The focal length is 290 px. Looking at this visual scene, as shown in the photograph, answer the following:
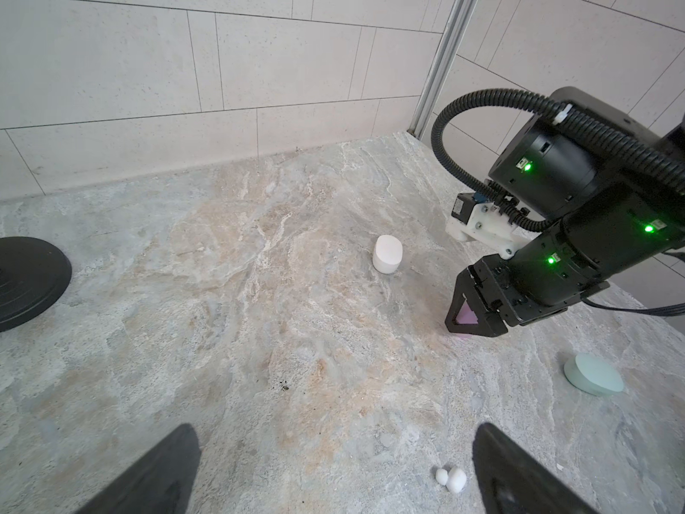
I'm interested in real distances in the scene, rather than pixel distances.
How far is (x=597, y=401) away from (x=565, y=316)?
0.406ft

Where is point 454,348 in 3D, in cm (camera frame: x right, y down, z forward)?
(14.2, 11.1, 36.6)

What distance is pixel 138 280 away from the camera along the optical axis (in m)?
0.334

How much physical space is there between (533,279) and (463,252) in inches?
9.38

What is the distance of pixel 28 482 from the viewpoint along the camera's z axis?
0.202 metres

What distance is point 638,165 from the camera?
0.180 metres

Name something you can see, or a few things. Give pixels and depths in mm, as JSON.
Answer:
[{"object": "white earbud", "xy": [452, 478], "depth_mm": 257}]

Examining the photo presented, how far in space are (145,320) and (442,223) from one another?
48.3 cm

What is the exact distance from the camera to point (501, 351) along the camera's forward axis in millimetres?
379

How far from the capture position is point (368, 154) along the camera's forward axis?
2.162ft

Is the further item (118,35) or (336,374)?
(118,35)

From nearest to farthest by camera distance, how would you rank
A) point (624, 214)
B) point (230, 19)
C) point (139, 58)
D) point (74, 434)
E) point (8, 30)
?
point (624, 214) < point (74, 434) < point (8, 30) < point (139, 58) < point (230, 19)

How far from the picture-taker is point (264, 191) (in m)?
0.494

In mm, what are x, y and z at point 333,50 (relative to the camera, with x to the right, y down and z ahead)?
(-18, -355, 550)

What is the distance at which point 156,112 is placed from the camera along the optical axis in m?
0.440

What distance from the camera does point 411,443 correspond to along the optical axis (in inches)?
11.04

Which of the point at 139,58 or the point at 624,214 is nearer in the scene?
the point at 624,214

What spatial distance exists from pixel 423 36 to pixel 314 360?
68.2 cm
